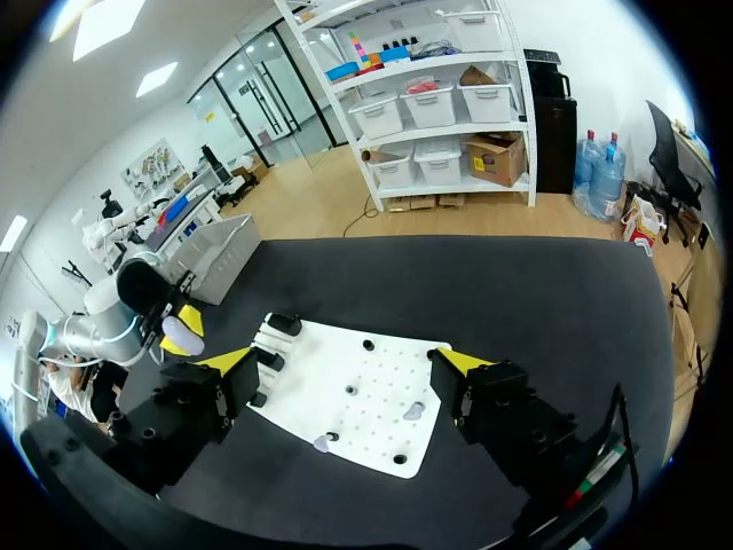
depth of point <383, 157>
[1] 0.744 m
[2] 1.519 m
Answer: 2
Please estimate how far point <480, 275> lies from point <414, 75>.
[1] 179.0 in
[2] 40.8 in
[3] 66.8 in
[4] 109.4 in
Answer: 3
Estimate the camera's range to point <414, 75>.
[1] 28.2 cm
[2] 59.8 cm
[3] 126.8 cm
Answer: 3
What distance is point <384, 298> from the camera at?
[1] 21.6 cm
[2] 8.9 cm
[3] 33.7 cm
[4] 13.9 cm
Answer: 3
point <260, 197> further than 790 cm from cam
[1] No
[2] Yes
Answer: 1
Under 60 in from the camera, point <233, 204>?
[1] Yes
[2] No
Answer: 2
